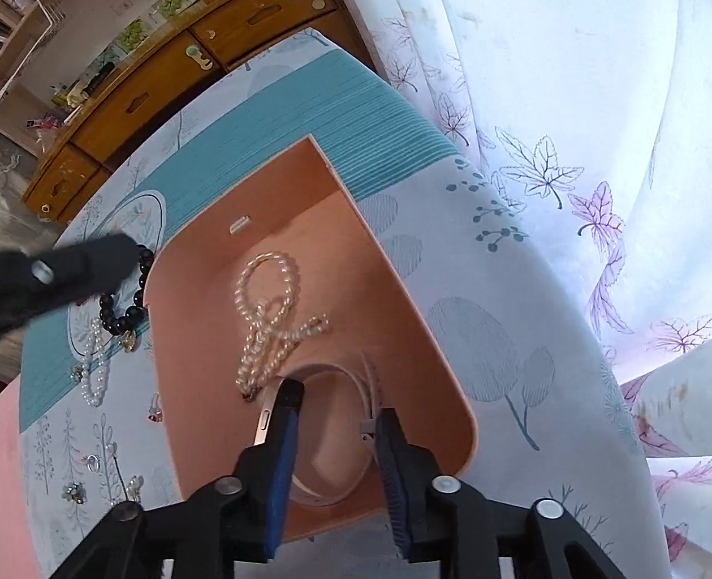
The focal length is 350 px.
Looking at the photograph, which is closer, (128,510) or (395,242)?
(128,510)

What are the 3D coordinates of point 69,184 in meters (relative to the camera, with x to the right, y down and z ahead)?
(-0.932, -0.392, 0.823)

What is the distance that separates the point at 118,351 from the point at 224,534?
10.51 inches

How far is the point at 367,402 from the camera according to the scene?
0.493 feet

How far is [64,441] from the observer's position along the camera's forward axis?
245 millimetres

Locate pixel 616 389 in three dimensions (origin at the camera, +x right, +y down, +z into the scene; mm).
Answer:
(118, 39, 118)

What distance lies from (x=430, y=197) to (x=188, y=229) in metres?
0.143

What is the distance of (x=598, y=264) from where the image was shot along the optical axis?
0.346m

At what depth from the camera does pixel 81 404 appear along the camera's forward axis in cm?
25.1

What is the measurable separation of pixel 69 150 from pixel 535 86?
1.165 metres

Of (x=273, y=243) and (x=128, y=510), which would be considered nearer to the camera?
(x=128, y=510)

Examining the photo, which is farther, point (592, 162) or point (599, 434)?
point (592, 162)

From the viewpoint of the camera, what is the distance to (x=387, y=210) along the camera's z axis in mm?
198

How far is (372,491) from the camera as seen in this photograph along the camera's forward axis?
129 mm

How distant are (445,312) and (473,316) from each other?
1.4 centimetres

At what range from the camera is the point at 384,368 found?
0.525 feet

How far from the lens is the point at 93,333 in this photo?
279 millimetres

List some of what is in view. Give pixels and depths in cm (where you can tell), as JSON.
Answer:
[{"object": "pale bangle", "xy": [319, 489]}, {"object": "peach box", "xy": [439, 399], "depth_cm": 14.3}, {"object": "pearl necklace", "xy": [266, 319]}]
